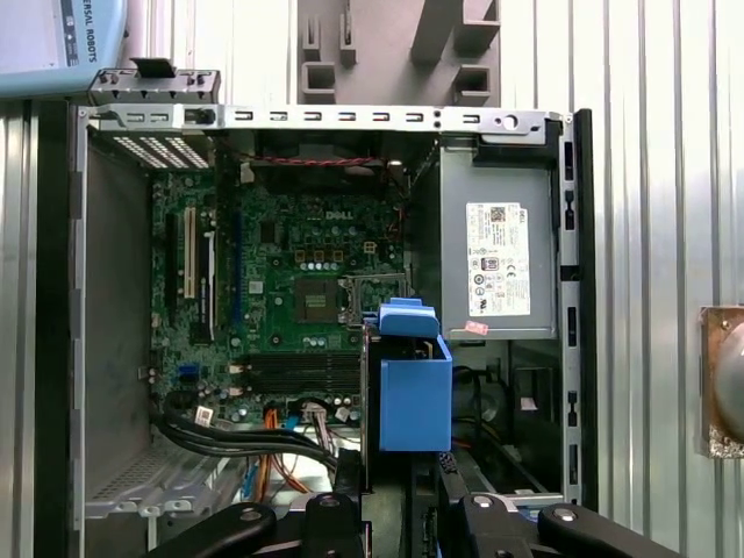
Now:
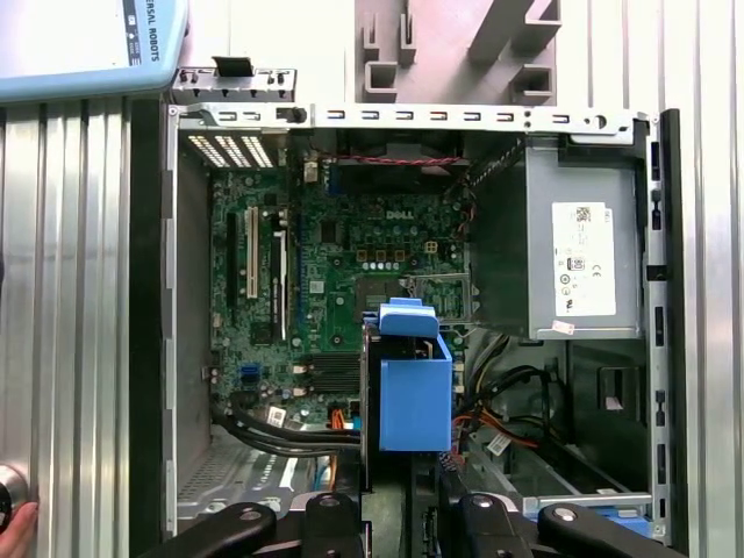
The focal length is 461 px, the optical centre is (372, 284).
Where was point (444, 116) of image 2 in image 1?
[353, 117]
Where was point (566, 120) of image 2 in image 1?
[477, 120]
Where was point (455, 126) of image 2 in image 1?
[363, 126]
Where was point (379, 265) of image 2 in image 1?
[317, 265]
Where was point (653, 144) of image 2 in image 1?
[567, 144]
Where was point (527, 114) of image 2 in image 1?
[436, 114]
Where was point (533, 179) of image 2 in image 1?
[446, 179]
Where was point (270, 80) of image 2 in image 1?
[190, 82]
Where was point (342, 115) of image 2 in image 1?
[250, 116]
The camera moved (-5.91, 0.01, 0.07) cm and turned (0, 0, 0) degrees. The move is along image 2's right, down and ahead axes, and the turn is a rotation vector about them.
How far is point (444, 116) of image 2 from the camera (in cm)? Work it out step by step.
Same point in image 1: (353, 117)
Lens distortion: small
Without the rotation = (353, 117) rotated by (0, 0, 0) degrees = (353, 117)
Parallax in x = 353 - 444 = -91 px
Pixels from centre = 353 - 372 = -19 px
Depth = (focal length * move right - pixels from centre * move ahead) / parallax = (461 * (-5.91) - (-19) * 0.07) / (-91) = (-2724.51 - (-1.33)) / (-91) = -2723.18 / (-91) = 29.9 cm
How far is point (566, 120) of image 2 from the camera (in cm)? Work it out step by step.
Same point in image 1: (477, 120)
Lens distortion: small
Without the rotation = (477, 120) rotated by (0, 0, 0) degrees = (477, 120)
Parallax in x = 477 - 566 = -89 px
Pixels from centre = 477 - 372 = 105 px
Depth = (focal length * move right - pixels from centre * move ahead) / parallax = (461 * (-5.91) - 105 * 0.07) / (-89) = (-2724.51 - 7.35) / (-89) = -2731.86 / (-89) = 30.7 cm
